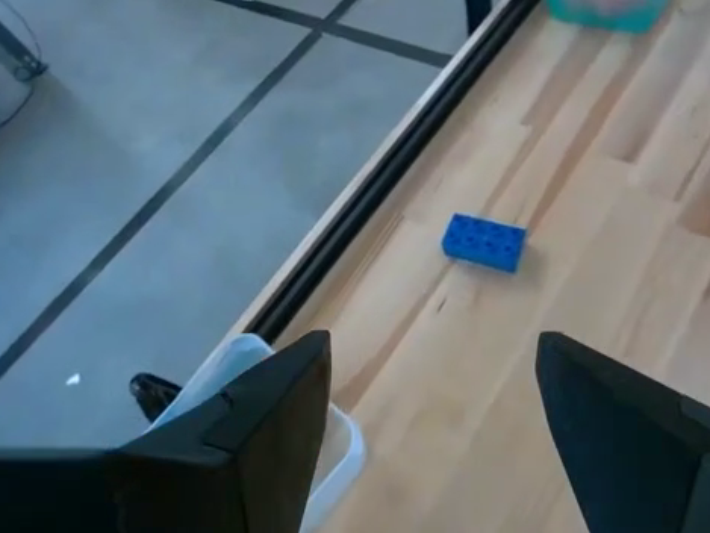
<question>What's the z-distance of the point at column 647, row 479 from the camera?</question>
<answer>2.6 in</answer>
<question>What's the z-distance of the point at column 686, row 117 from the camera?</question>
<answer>16.4 in</answer>
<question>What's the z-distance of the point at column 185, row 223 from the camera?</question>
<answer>69.3 in</answer>
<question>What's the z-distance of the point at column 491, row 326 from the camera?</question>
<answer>14.9 in</answer>
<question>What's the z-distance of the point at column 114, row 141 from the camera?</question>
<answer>83.5 in</answer>
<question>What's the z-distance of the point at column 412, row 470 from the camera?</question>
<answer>13.6 in</answer>
